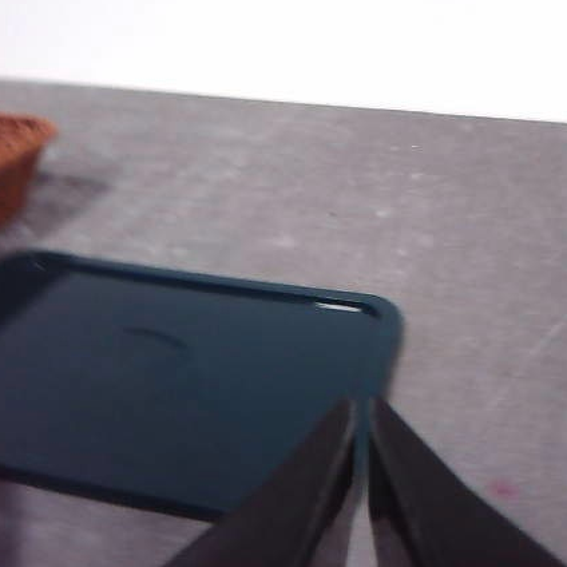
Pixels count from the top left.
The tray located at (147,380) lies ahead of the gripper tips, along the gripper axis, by 6.4 in.
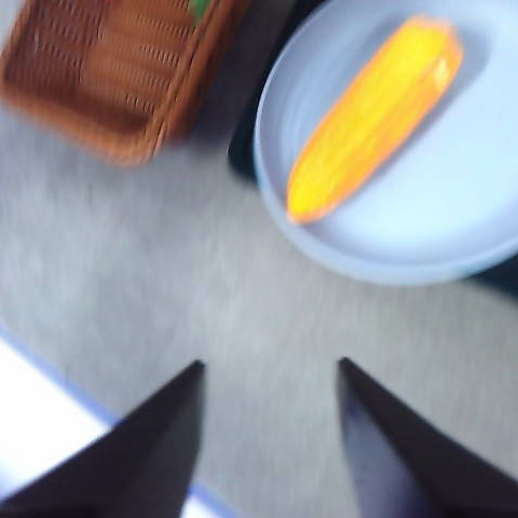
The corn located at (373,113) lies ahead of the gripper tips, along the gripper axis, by 7.1 in.
